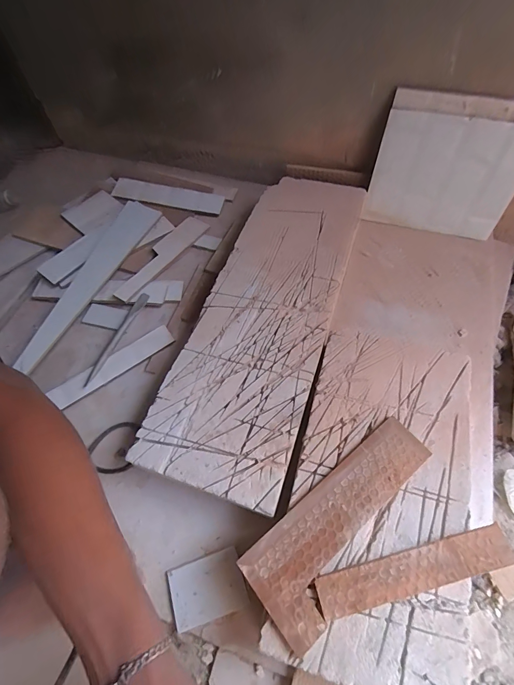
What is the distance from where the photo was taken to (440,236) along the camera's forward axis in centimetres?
68.3

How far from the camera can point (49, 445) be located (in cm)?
27.8

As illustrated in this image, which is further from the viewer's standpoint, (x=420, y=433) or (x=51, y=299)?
(x=51, y=299)

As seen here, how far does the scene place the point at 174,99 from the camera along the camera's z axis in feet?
2.364

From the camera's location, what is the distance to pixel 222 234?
0.701 meters

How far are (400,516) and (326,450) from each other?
10.6cm

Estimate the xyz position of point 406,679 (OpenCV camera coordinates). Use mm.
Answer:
(139, 314, 314)

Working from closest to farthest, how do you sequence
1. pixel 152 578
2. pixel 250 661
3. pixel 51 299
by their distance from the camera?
pixel 250 661, pixel 152 578, pixel 51 299

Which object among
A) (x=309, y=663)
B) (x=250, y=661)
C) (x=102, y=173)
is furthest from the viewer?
(x=102, y=173)

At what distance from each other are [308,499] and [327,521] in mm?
29

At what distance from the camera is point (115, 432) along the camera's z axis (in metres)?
0.513

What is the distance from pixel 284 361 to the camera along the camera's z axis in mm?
479

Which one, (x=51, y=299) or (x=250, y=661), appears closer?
(x=250, y=661)

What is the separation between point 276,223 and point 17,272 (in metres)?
0.518

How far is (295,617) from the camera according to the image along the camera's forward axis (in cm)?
33.2

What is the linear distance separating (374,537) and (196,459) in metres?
0.220

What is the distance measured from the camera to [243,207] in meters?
0.721

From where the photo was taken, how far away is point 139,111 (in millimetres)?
744

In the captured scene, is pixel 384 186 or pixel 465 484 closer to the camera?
pixel 465 484

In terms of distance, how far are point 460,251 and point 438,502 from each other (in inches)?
19.42

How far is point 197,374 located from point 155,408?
0.071 meters

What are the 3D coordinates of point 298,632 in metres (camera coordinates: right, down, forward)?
(0.040, 0.281, 0.326)

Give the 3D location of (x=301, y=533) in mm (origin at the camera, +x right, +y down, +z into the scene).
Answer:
(49, 208, 366)
